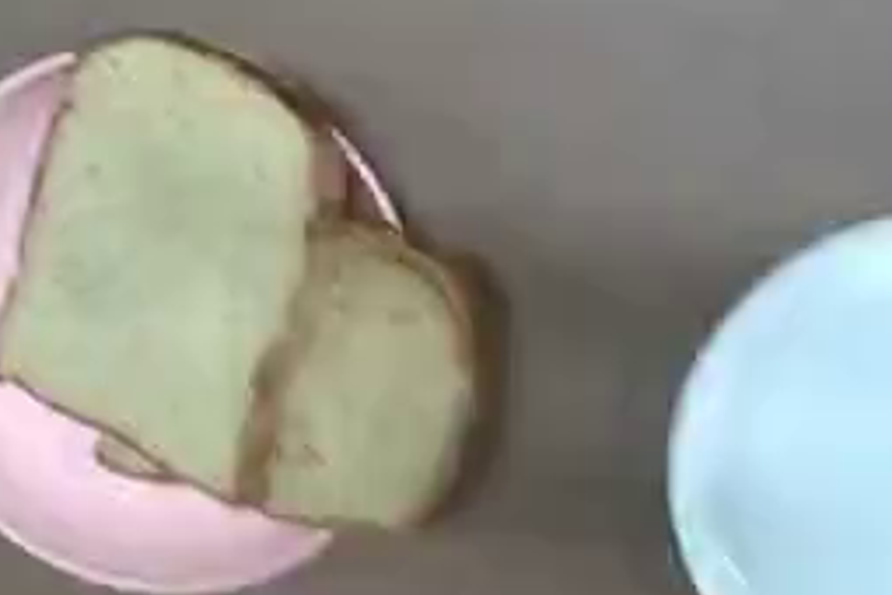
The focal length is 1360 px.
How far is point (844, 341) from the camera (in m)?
0.47
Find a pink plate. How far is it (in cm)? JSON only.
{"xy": [15, 460], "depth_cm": 50.3}
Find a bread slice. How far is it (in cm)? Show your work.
Location: (187, 187)
Edge pixels: (114, 432), (227, 60)
Span in the image = √((227 − 114)² + (432 − 60)²) = 389 px
True span ≈ 14.1 cm
Depth = focal length × true span ÷ span in the image = 1360 × 14.1 ÷ 389 = 49.3 cm
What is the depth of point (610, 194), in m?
0.48
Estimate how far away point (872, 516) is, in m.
0.48
